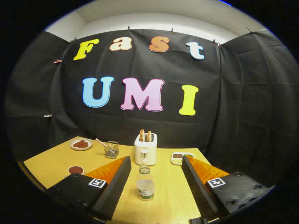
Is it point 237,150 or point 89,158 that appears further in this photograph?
point 237,150

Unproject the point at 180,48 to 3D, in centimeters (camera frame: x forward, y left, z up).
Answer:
(80.1, -28.2, 70.4)

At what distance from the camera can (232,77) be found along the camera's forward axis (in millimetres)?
713

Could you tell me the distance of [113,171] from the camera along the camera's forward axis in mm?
94

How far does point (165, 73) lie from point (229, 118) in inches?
28.64

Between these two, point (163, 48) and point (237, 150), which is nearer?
point (237, 150)

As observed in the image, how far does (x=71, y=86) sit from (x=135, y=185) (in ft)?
3.588

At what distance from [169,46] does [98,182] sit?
109.4 cm

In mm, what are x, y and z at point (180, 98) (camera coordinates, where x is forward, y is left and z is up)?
(829, -253, 128)

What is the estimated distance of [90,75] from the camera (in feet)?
2.683

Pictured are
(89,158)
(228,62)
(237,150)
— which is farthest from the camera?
(228,62)

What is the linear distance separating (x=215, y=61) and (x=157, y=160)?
1153 millimetres

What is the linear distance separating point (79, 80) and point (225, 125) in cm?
145.7

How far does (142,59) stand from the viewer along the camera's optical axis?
2.651 ft

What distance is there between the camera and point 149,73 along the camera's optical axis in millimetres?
816

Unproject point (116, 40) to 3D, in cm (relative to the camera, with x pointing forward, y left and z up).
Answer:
(79.2, 35.7, 83.9)

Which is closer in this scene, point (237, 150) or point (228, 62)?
point (237, 150)

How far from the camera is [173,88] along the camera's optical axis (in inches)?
32.45

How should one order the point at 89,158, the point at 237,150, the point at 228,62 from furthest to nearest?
the point at 228,62, the point at 237,150, the point at 89,158

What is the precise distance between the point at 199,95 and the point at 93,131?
1019mm

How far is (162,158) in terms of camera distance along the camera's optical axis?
1.949 ft

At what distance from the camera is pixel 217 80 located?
82.4cm

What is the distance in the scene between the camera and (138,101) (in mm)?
829
